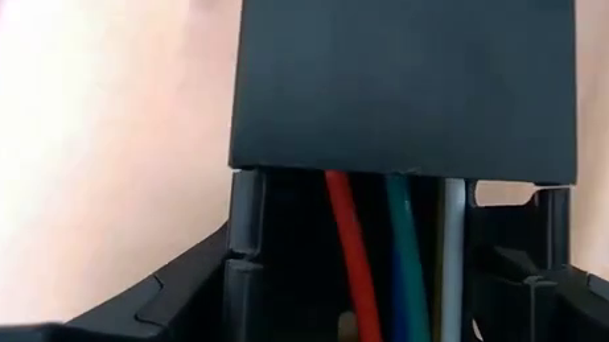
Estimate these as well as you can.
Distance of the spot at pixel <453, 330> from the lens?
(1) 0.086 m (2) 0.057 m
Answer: 1
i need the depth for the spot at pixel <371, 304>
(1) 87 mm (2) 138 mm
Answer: 1
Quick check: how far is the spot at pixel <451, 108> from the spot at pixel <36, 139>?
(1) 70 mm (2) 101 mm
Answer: 2
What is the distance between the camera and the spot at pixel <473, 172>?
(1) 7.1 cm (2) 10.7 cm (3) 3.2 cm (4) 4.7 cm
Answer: 1
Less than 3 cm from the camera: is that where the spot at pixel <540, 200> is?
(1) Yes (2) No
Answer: 2
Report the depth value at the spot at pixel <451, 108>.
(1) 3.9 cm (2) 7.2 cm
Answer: 2
